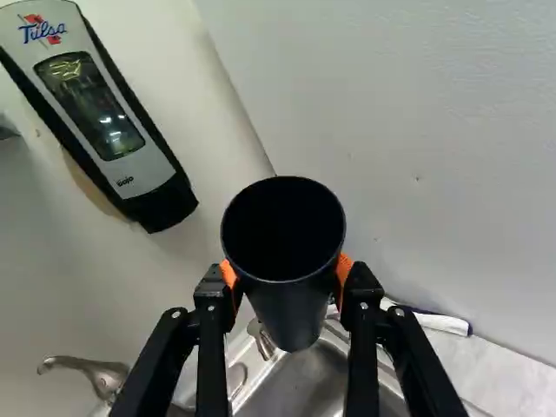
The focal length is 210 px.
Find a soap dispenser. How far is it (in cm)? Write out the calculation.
Position in the image: (105, 112)
Edge pixels: (55, 137), (129, 88)
Size in the image = √((129 − 55)² + (137 − 88)²) = 89 px
Actual size ≈ 10.4 cm
Distance = focal length × actual size ÷ size in the image = 210 × 10.4 ÷ 89 = 24.5 cm
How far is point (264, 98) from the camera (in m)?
0.333
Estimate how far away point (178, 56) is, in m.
0.358
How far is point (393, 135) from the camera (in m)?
0.221
